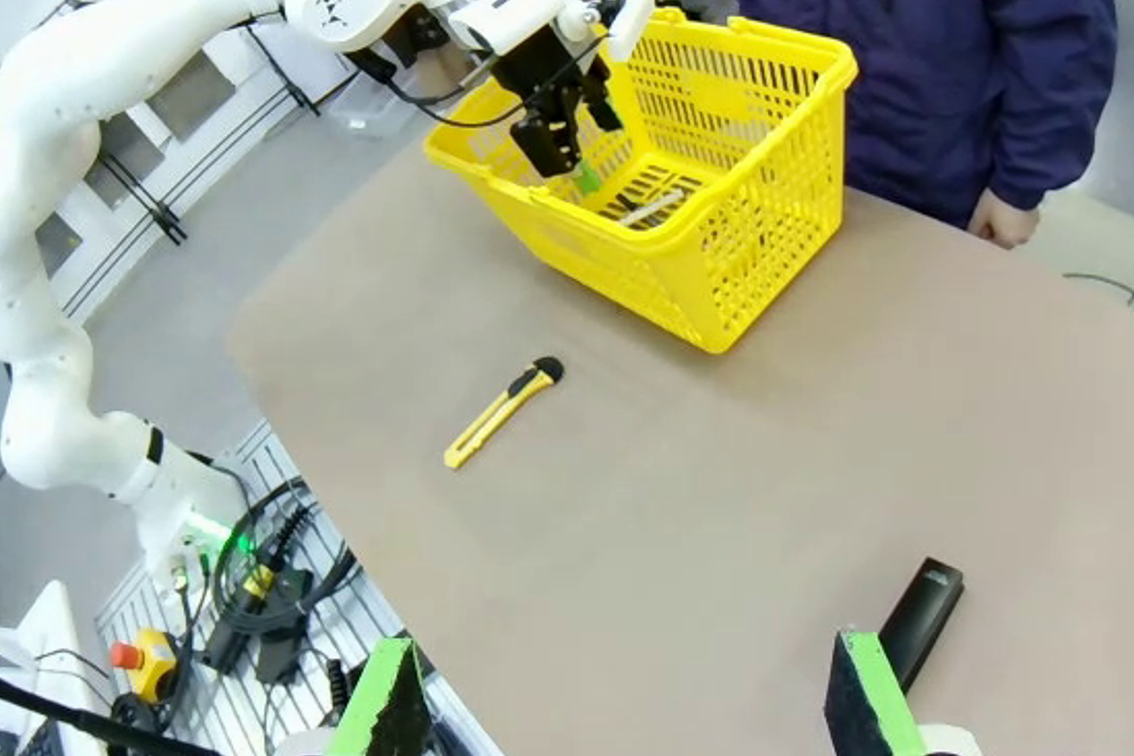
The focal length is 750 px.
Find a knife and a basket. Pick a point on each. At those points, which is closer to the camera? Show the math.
Knife: at (502, 416), depth ≈ 70.7 cm
Basket: at (759, 215), depth ≈ 56.3 cm
Depths: 56.3 < 70.7
Answer: basket
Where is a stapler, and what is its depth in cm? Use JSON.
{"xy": [916, 618], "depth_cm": 43.9}
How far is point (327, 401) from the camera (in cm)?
83.6
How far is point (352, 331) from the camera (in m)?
0.892
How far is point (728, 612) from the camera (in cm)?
53.0
